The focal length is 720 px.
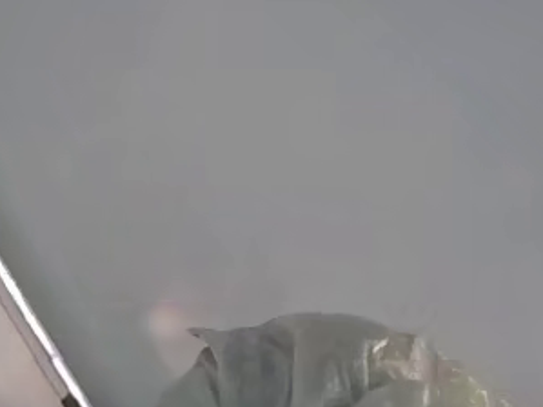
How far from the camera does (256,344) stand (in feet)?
0.279

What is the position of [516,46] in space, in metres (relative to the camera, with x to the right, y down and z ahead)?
(0.216, -0.138, 0.678)

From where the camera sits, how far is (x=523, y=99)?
0.695 metres

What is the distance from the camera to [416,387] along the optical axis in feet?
0.271

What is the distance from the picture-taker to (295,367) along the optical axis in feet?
0.264

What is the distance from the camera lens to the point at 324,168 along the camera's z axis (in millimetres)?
851

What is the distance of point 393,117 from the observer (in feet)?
2.546

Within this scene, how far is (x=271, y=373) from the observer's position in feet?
0.262

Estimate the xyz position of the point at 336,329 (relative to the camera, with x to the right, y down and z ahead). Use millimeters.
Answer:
(8, 15, 87)

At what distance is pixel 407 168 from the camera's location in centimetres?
79.3

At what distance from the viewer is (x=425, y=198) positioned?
0.794m
